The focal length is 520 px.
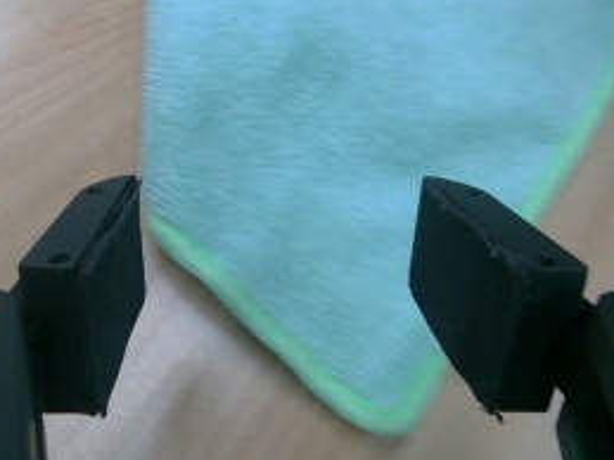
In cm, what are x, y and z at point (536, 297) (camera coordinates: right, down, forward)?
(3.3, 1.0, 7.9)

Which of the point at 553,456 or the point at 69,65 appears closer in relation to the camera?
the point at 553,456

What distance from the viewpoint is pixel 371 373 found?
152 millimetres

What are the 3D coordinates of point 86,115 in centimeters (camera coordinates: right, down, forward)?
(-8.1, -4.2, 18.0)

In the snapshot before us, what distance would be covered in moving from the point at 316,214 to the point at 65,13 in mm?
136

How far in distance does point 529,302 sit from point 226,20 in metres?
0.175

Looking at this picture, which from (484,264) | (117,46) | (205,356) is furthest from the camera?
(117,46)

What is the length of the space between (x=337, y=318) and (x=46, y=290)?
10.0 centimetres

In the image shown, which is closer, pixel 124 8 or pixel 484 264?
pixel 484 264

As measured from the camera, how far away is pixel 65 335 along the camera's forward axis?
0.074 metres

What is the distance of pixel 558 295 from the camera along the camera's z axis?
80 millimetres

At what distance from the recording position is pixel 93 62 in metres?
0.191

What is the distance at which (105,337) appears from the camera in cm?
8.2

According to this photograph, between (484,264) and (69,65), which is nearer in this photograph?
(484,264)

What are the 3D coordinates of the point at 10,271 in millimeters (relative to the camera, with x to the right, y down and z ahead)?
(-92, 13, 149)

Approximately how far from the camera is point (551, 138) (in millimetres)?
201

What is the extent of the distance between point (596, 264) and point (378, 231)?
0.072 metres

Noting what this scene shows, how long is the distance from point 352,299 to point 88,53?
0.454 feet

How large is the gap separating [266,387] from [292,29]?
14.3cm

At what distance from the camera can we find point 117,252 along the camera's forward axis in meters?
0.086

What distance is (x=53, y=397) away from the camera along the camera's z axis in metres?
0.077

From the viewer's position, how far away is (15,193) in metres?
0.162

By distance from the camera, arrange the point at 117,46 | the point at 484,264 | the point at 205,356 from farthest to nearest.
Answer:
the point at 117,46, the point at 205,356, the point at 484,264
